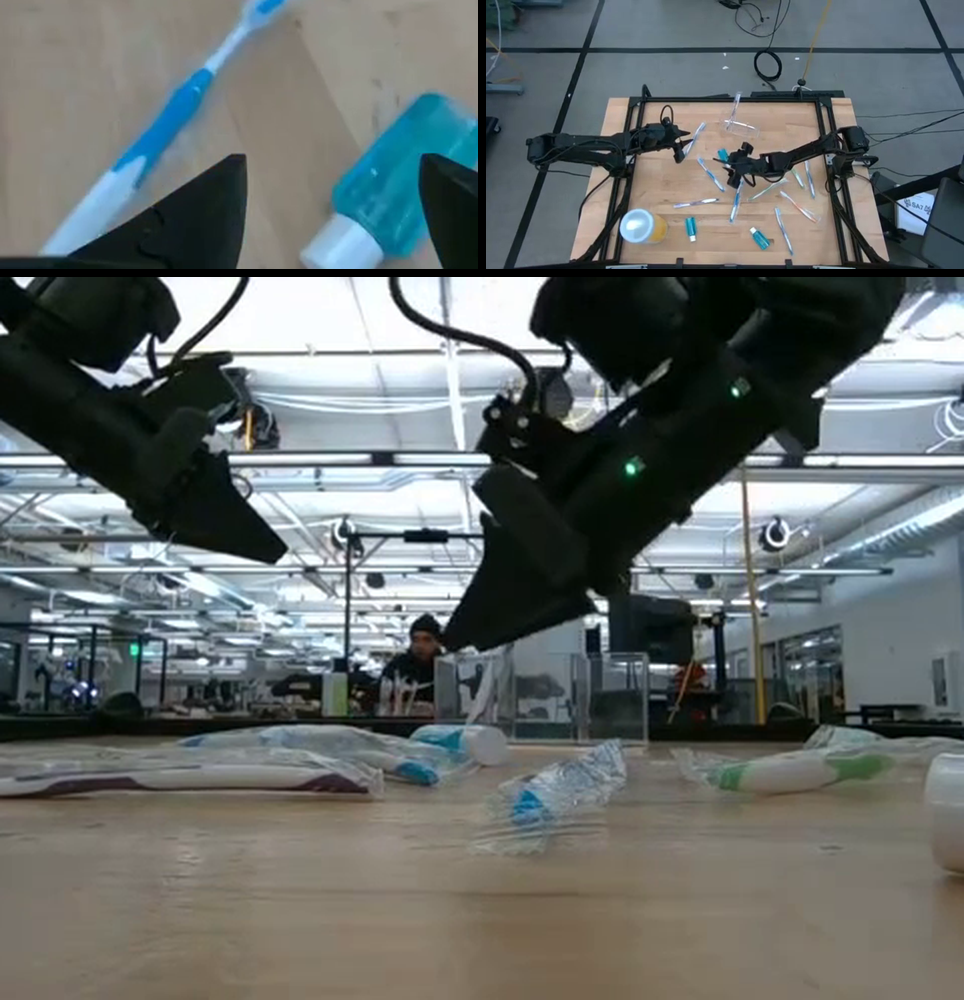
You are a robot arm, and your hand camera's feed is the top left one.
Could you work out how far sideways the hand has to go to line up with the white cap @ 341,256 in mm?
=> 7 mm right
Camera-to-white cap @ 341,256 range in mm?
=> 147 mm
